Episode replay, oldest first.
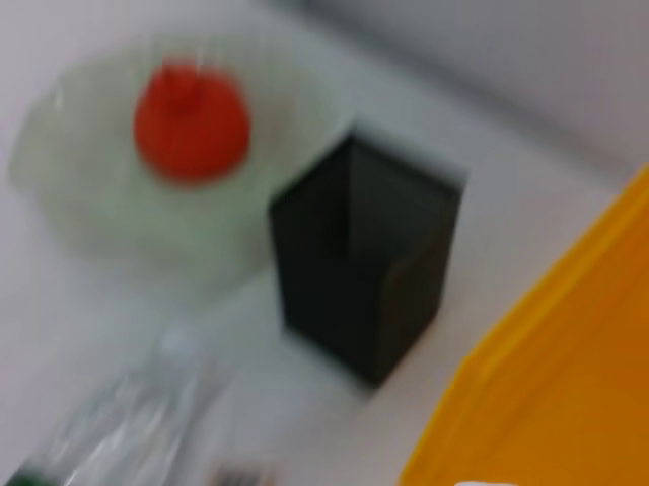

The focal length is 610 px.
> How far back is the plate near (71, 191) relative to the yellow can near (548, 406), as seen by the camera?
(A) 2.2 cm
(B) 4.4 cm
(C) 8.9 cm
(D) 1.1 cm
C
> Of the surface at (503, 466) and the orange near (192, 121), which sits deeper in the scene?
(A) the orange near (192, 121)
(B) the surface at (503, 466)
A
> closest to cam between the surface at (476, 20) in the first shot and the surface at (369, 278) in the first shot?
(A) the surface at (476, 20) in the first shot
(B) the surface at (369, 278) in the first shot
B
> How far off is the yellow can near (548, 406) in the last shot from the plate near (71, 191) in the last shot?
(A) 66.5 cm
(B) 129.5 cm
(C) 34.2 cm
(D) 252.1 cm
C
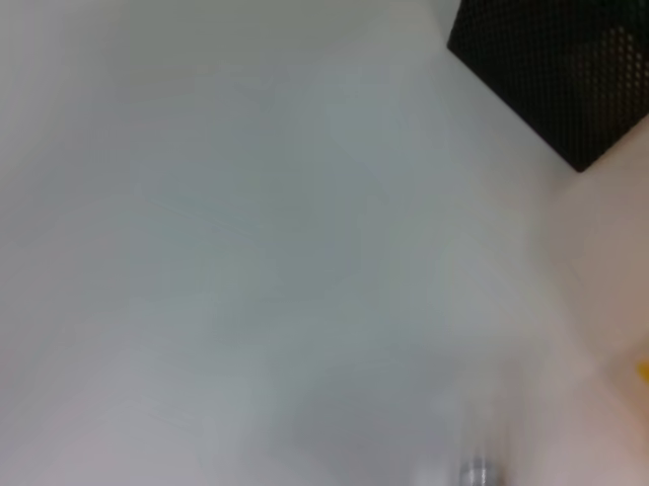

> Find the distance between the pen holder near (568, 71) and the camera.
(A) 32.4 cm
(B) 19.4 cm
B
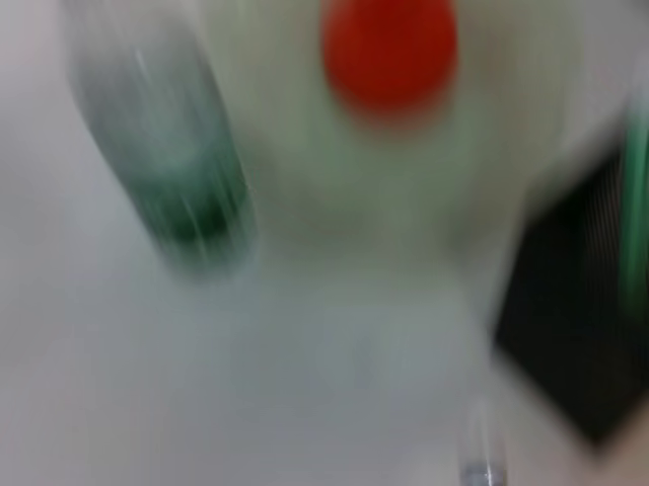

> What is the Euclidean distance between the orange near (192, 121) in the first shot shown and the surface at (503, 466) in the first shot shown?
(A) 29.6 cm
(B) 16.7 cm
A
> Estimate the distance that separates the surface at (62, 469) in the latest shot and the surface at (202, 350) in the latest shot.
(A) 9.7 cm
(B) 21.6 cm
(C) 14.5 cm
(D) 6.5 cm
A
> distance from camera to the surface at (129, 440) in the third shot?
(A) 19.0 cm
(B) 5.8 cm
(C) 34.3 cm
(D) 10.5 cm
C
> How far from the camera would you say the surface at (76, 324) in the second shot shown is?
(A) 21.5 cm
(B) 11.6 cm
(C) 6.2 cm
A
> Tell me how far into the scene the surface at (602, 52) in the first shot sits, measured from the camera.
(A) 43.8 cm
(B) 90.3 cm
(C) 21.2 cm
A
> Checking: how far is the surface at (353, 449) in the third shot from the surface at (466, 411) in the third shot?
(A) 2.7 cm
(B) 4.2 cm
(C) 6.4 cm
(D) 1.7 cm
C
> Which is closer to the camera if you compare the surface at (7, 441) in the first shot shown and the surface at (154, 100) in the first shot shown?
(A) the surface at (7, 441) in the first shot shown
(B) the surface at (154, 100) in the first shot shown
A
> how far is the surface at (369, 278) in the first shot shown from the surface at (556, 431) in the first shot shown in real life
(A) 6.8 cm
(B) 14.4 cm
B
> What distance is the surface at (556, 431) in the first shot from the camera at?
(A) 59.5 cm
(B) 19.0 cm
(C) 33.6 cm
C
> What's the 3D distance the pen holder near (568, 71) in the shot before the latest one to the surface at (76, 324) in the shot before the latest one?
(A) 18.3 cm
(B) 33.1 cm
A
